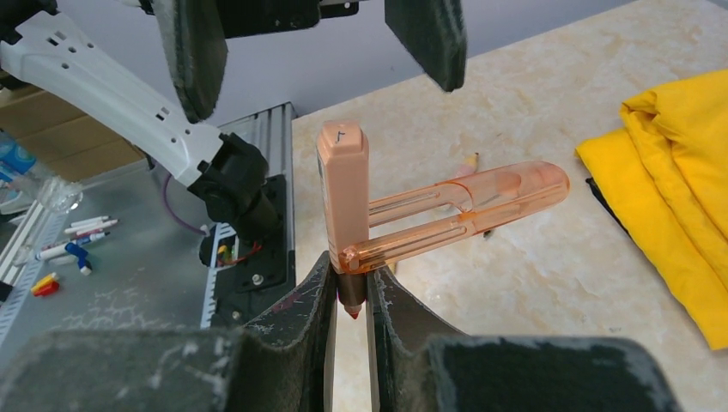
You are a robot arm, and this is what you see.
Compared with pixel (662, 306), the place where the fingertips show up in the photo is higher.
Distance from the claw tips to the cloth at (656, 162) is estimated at 38.8 cm.
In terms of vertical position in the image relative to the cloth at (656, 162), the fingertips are further down.
